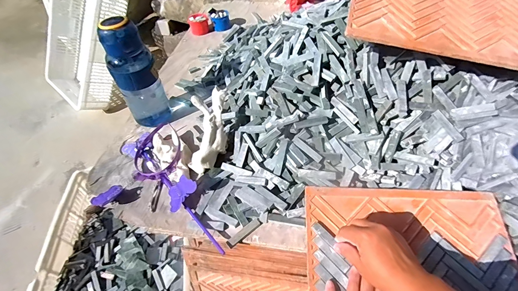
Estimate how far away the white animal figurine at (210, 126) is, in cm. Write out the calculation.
Opposite edges: (214, 87), (211, 168)
True size ≈ 15.1 cm
Size in pixels = sqrt((214 - 211)^2 + (168 - 87)^2) = 81 px
Focal length ≈ 280 px
Depth = focal length * true size / size in pixels = 280 * 15.1 / 81 = 52.2 cm
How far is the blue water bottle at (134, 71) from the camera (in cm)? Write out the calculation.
Opposite edges: (111, 16), (155, 126)
True size ≈ 23.8 cm
Size in pixels = sqrt((155 - 111)^2 + (126 - 16)^2) = 118 px
Depth = focal length * true size / size in pixels = 280 * 23.8 / 118 = 56.5 cm
